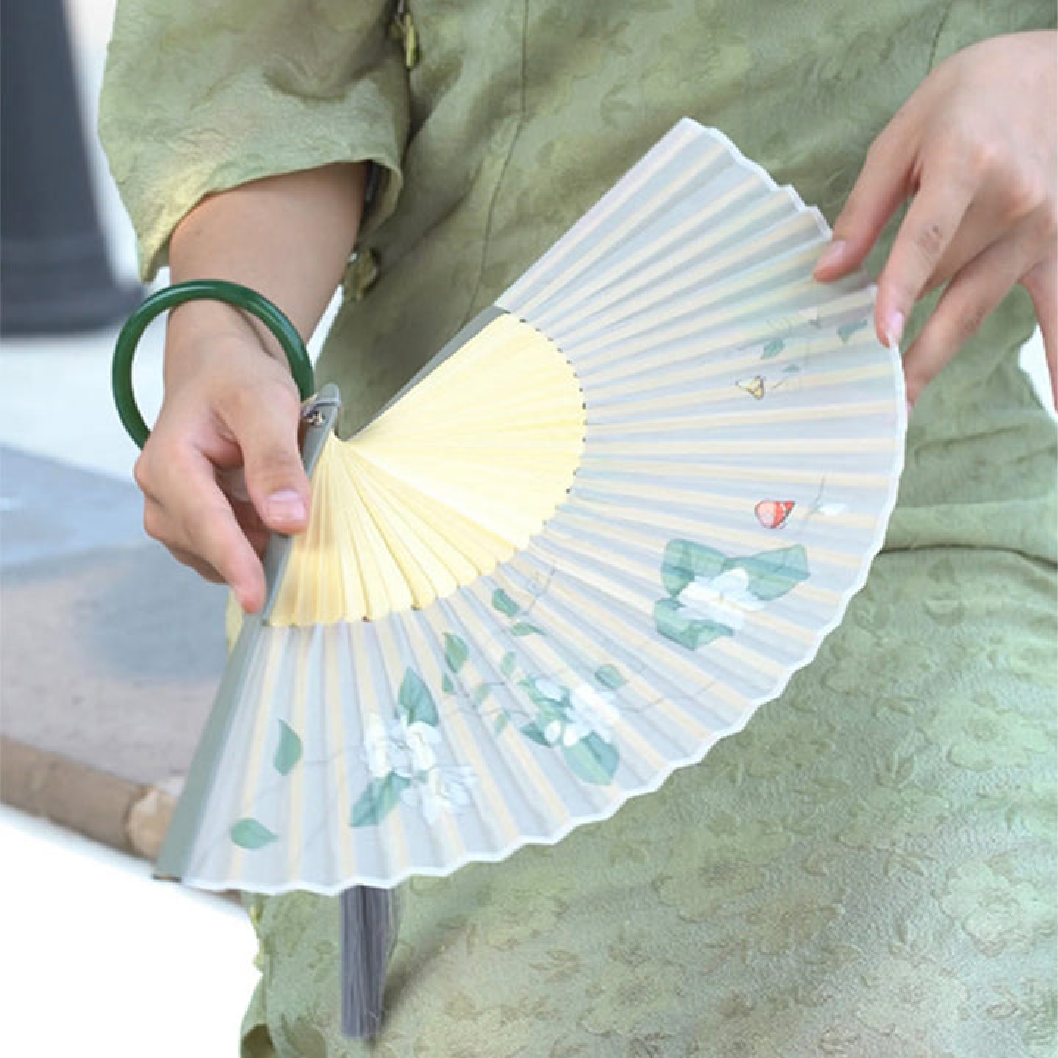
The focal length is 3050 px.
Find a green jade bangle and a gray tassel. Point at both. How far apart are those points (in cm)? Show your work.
Green jade bangle: pixel (200, 294), depth ~ 130.3 cm
Gray tassel: pixel (365, 957), depth ~ 123.5 cm
Offset across the image ~ 28.4 cm
Depth offset = 130.3 - 123.5 = 6.8 cm
Straight-line distance = sqrt(offset across the image**2 + depth offset**2) = sqrt(28.4**2 + 6.8**2) = 29.2 cm
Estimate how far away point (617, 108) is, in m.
1.356
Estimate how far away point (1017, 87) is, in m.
1.241
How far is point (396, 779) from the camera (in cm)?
109.1
